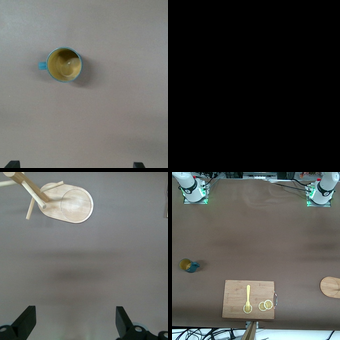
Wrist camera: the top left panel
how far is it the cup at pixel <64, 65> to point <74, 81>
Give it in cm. 5.1 cm
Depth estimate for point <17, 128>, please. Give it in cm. 57.7 cm
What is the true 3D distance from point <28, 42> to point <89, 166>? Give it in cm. 40.8 cm
